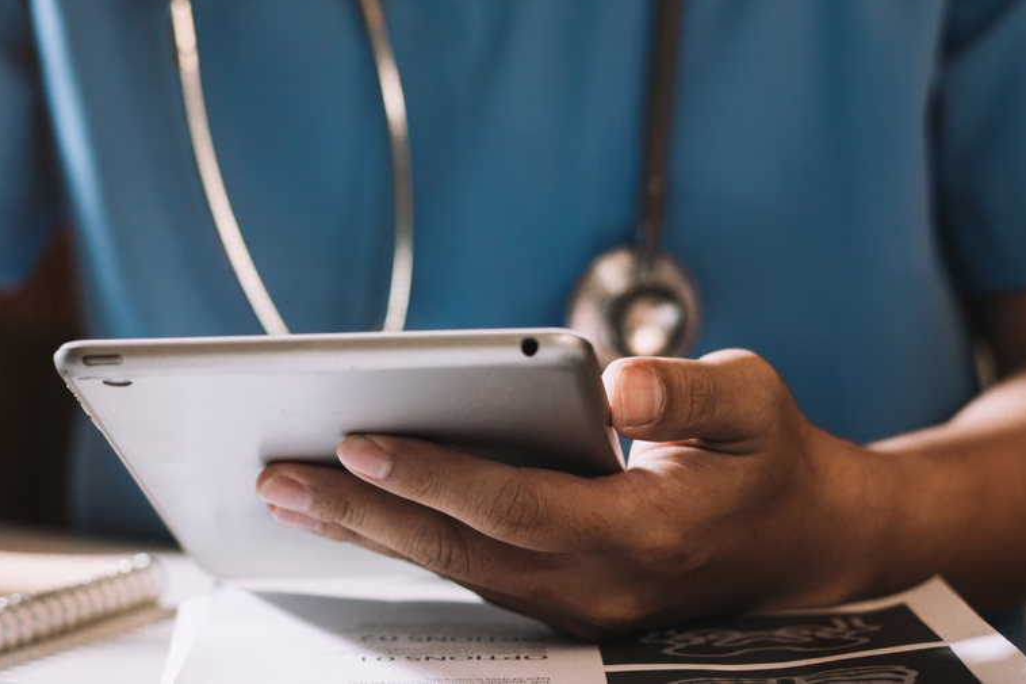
From the camera's viewpoint, the farther of the printed document at 554,658 and the stethoscope chest piece is the stethoscope chest piece.
Measured from the camera, the tablet computer is 423 mm away.
The spot at pixel 1009,440 appears at a camera distance of 575 mm.
In this image, the depth of the spot at pixel 906,351 is roughly 692 mm.
Seen from the camera, the spot at pixel 307,0 lies at a depth of 721 mm.
The image puts the spot at pixel 860,339 at a depth of 692 mm.
From the stethoscope chest piece at 635,306 to the printed document at 554,658 it is 234 mm.
